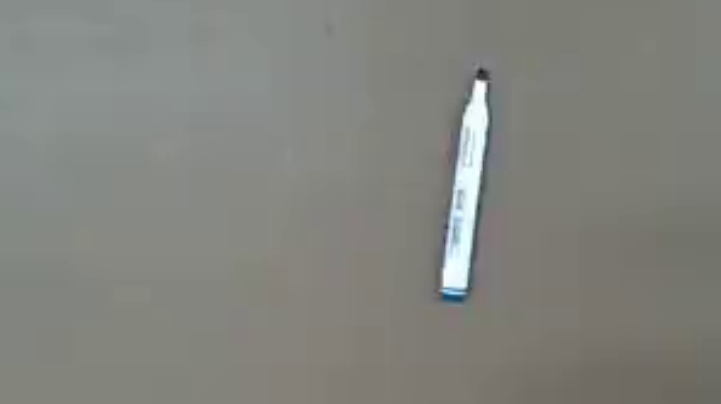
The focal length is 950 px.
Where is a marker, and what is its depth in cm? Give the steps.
Pixel: (476, 120)
Edges: (452, 300), (481, 68)
Size in pixels = sqrt((481 - 452)**2 + (300 - 68)**2) = 234 px
Real size ~ 13.8 cm
Depth = focal length * real size / size in pixels = 950 * 13.8 / 234 = 56.0 cm
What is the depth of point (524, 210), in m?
0.573
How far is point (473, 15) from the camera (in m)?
0.551
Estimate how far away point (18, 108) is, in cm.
56.7
